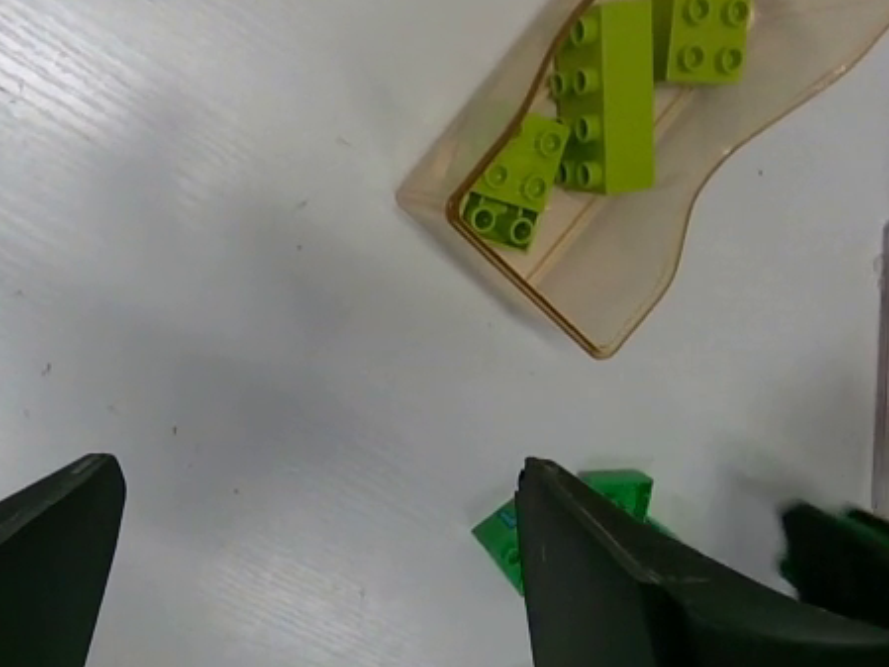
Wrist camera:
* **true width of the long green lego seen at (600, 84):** 3 centimetres
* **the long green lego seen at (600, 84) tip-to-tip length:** 6 centimetres
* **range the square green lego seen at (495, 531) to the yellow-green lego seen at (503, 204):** 14 centimetres
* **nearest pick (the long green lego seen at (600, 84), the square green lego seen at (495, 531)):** the long green lego
